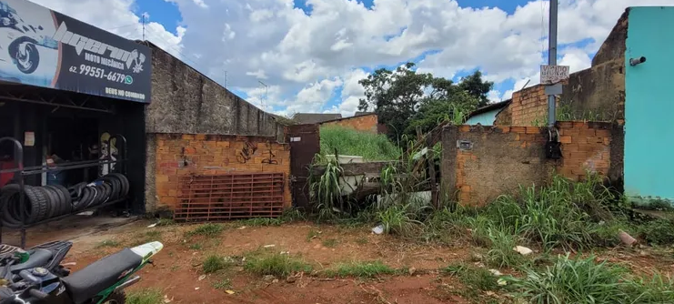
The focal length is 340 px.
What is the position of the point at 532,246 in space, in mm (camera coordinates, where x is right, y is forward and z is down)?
(2357, 3965, 1133)

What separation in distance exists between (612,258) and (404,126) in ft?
77.2

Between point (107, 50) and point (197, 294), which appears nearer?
point (197, 294)

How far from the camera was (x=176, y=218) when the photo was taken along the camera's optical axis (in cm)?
594

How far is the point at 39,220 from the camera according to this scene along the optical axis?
4701 mm

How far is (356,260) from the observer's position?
3.86 m

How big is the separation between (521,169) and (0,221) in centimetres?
704

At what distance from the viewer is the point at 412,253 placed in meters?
4.03

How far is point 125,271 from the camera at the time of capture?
239 cm

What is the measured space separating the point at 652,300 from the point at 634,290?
0.12m

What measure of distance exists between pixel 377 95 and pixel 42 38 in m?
26.3

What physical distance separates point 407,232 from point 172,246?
10.2 feet

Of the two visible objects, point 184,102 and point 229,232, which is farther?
point 184,102

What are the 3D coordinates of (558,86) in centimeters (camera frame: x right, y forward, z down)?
(336, 493, -99)

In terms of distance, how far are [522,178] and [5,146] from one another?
10167 mm

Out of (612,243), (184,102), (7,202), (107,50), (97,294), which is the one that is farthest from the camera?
(184,102)

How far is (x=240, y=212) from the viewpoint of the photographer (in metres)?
5.88

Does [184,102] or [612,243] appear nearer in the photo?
[612,243]

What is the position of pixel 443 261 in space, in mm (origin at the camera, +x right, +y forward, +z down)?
(1186, 3721, 1213)

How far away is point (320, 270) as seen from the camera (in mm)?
3594

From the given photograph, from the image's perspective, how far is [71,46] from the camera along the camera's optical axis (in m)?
5.19

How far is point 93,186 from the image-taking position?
5.79 metres

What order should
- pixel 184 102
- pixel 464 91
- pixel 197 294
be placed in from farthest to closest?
1. pixel 464 91
2. pixel 184 102
3. pixel 197 294
